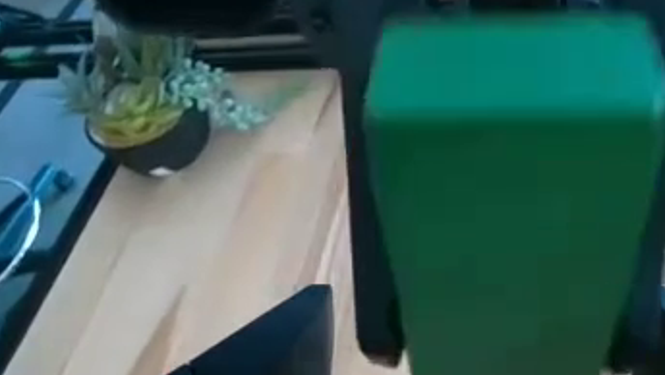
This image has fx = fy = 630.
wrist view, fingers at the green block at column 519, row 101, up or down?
Up
